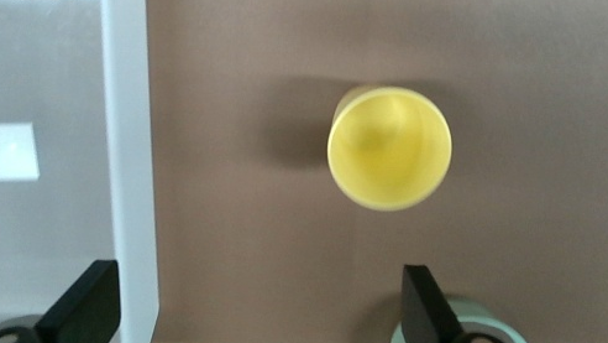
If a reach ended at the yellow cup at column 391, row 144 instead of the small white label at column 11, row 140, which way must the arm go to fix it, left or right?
left
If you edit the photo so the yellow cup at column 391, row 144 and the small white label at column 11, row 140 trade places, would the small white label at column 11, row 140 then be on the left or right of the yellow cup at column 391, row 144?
right
